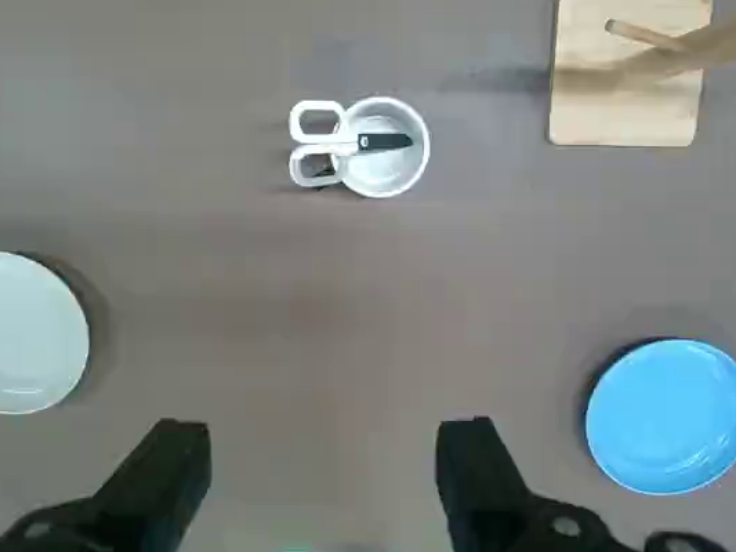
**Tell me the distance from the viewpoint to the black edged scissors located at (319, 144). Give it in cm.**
Roughly 48.7 centimetres

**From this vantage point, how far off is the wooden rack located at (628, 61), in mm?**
Roughly 559 millimetres

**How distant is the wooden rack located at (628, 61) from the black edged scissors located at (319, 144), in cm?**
Roughly 34.5 centimetres

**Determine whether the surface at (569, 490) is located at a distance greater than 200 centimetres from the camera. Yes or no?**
No

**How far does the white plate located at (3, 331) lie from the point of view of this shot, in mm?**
Roughly 638 millimetres

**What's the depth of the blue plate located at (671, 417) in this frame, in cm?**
Roughly 65.2 centimetres

